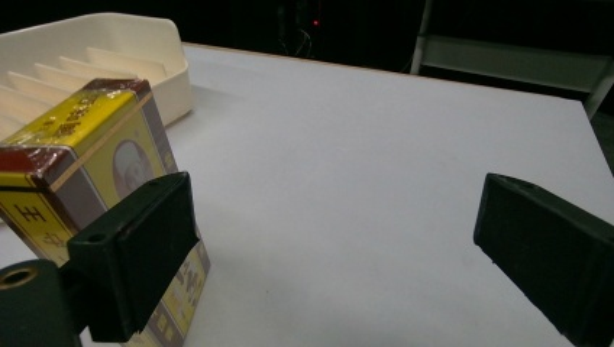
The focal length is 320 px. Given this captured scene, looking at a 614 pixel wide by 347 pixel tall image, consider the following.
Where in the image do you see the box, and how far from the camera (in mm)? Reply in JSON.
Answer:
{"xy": [87, 166], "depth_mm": 92}

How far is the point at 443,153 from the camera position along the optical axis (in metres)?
0.286

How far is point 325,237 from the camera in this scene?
214 millimetres

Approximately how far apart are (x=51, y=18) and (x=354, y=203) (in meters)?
1.359

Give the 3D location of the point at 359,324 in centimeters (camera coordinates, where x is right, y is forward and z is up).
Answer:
(2.9, 16.8, -8.1)

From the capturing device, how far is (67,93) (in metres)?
0.258

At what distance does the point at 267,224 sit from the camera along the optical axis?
22.4 cm

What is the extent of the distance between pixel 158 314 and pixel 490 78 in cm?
176.7

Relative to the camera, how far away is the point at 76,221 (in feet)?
0.291

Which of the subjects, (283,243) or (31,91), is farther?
(31,91)

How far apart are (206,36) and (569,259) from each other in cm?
164.0

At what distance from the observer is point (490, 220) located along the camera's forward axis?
0.294ft

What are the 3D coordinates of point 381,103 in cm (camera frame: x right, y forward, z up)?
(8.7, 36.4, 8.1)

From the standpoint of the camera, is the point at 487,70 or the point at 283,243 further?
the point at 487,70

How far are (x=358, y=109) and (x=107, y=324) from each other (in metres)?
0.326

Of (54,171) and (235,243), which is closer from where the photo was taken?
(54,171)

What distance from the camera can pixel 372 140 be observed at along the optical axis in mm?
304

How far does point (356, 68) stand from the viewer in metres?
0.451
